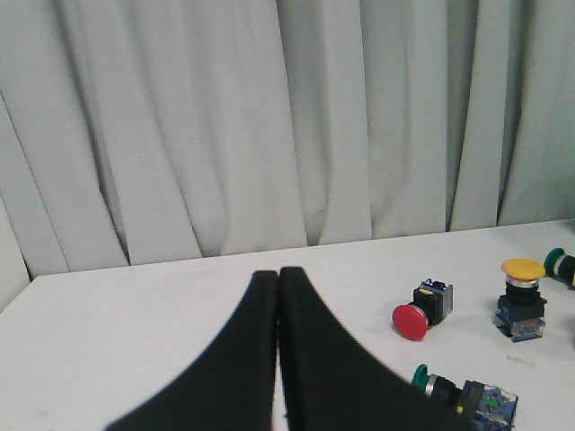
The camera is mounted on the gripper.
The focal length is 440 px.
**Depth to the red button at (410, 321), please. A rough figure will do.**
around 18 inches

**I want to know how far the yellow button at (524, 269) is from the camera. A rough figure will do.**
around 17 inches

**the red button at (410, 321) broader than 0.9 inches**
yep

